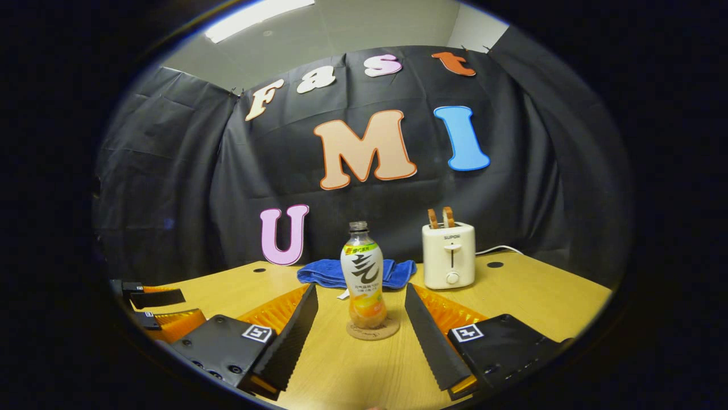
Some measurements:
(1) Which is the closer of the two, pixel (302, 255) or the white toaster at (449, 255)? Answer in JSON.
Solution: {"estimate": "white toaster at (449, 255)"}
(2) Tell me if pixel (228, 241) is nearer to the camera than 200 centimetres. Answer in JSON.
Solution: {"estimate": true}
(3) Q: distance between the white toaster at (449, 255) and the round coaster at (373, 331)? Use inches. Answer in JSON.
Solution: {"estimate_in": 9.9}
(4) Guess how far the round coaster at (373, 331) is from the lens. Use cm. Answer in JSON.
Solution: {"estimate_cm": 26.2}
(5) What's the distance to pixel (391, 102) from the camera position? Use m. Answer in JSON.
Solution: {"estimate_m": 0.800}
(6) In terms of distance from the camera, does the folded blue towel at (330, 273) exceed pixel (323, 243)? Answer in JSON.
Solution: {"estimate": false}
